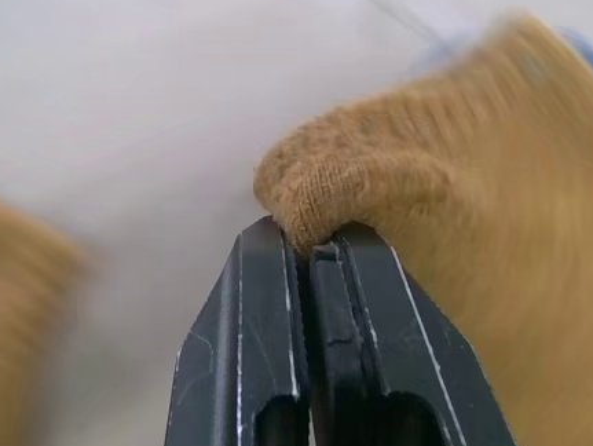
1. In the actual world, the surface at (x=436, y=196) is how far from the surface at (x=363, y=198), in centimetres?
Roughly 2.0 centimetres.
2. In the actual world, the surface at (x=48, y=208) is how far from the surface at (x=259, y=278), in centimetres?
Roughly 9.6 centimetres.
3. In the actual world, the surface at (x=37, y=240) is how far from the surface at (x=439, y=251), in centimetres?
Roughly 9.8 centimetres.
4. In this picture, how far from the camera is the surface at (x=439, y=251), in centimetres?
Roughly 10.3 centimetres.
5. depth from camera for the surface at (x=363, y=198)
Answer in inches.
Roughly 3.4 inches.
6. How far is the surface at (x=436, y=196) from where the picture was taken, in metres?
Roughly 0.099 metres.
